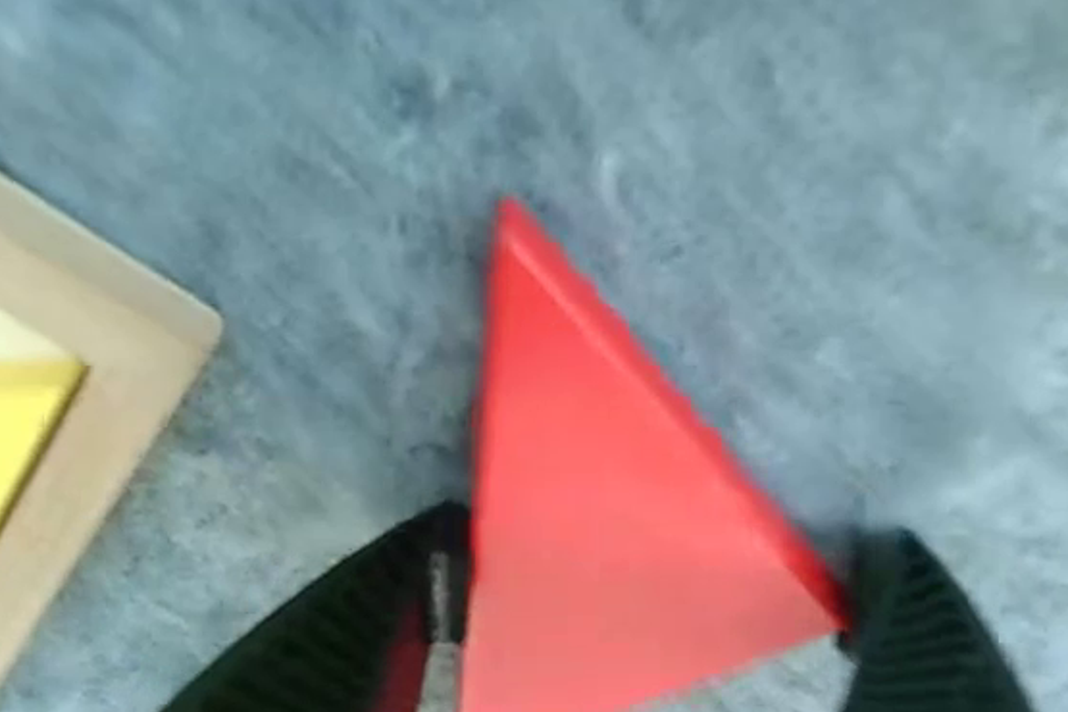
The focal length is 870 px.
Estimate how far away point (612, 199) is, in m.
0.09
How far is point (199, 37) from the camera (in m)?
0.09
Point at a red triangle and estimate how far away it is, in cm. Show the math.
Location: (635, 572)
Edge pixels: (476, 486), (776, 507)
Size in pixels = √((776 - 476)² + (507 - 486)²) = 301 px
Real size ≈ 3.6 cm
Distance = focal length × real size / size in pixels = 870 × 3.6 / 301 = 10.4 cm
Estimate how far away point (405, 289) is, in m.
0.10
